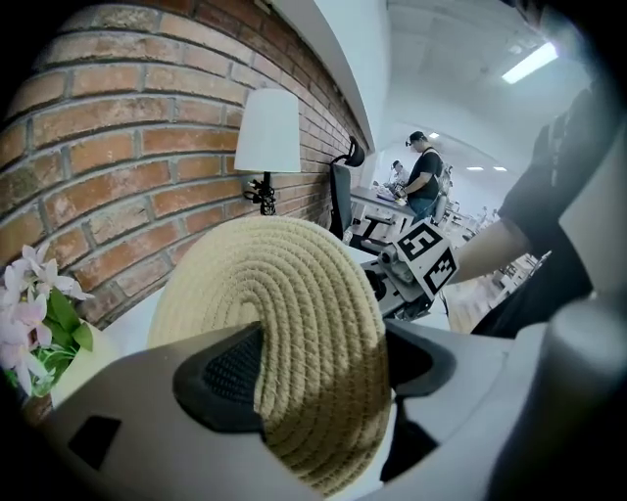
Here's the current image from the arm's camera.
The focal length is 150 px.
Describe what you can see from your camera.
A gripper holds a coiled, woven rope-like item in front of a brick wall with a white-shaded lamp and pink-white flowers, while people stand in a bright room in the background.
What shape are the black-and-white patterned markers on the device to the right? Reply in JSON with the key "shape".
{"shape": "square"}
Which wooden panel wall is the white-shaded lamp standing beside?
It's a brick wall, not wooden panels.
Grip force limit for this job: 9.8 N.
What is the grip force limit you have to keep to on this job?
The grip force limit is 9.8 N.
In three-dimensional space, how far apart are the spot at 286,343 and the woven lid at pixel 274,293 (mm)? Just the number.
30
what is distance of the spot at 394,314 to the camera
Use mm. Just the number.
178
